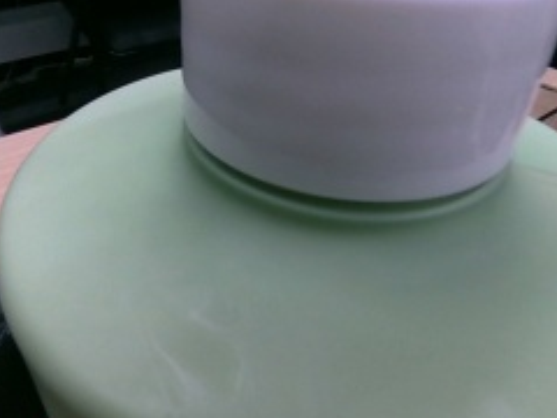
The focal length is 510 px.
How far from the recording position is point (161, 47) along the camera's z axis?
4.171 ft

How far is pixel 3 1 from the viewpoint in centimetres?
169.7

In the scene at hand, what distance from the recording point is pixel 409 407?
5.2cm

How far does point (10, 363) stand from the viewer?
0.071m

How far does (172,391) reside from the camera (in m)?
0.052

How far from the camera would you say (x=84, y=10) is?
1240mm

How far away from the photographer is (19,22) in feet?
5.028
